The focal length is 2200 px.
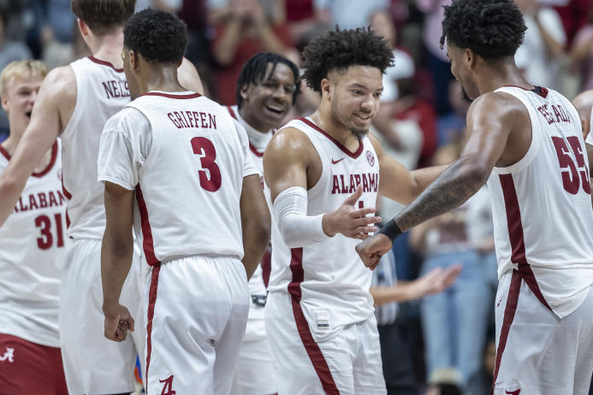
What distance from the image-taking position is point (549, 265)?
9.83 meters

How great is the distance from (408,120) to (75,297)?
1298cm

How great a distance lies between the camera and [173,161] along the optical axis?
399 inches

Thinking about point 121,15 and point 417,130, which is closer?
point 121,15

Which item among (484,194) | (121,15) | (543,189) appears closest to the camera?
(543,189)

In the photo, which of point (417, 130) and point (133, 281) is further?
point (417, 130)

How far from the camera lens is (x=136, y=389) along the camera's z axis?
11882 mm

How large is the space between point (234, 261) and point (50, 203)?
2.72 meters

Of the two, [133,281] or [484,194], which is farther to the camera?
[484,194]

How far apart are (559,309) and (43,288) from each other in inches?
152

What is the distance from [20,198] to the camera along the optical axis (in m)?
12.8

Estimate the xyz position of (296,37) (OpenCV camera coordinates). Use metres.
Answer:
(0.00, -1.90, 26.06)

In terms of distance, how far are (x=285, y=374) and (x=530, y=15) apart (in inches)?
552

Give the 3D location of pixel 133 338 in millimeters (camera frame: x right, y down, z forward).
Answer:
(-864, 744, 11608)

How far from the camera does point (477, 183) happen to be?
30.5 ft

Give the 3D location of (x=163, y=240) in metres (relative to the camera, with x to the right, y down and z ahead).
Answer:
(-0.61, 0.20, 10.11)

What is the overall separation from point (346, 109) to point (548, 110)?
5.45 feet

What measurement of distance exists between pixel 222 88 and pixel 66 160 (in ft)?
45.7

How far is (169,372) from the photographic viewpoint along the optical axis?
388 inches

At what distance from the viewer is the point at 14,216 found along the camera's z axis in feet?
41.8

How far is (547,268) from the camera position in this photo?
388 inches

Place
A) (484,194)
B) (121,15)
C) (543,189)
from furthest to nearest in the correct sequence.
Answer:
(484,194)
(121,15)
(543,189)

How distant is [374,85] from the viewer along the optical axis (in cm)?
1154
